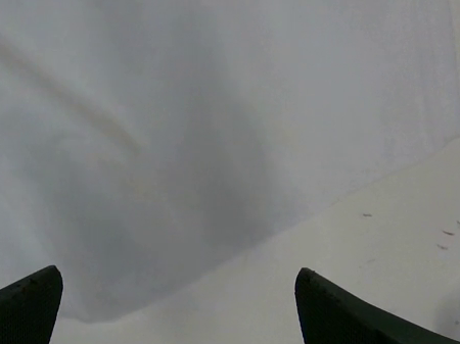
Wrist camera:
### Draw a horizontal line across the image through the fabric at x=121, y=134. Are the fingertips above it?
No.

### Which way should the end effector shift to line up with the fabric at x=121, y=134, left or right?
My answer: left.

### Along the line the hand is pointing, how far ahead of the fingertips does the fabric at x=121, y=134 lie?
Something like 11.5 centimeters.

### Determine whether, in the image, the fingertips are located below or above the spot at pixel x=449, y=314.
The fingertips appear above the spot at pixel x=449, y=314 in the image.

